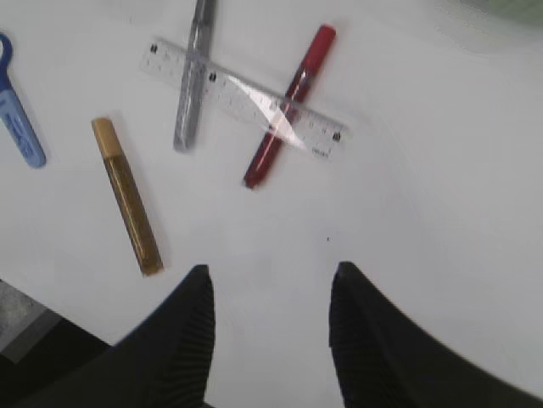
From the camera's view, does the gold glue stick seen at x=128, y=195 add to the count of things on the gripper's right side? -> No.
If my eyes are on the ruler seen at x=242, y=101 and I'm where the camera is, should I glance left or right to spot the gold glue stick seen at x=128, y=195? -> Left.
